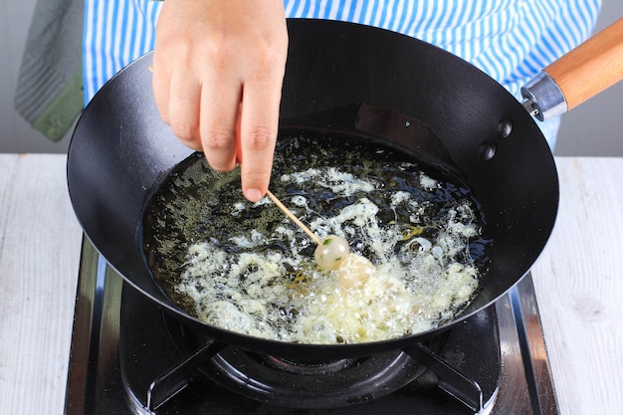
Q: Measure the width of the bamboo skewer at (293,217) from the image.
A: About 3 millimetres
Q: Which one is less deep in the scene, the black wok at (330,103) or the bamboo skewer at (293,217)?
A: The bamboo skewer
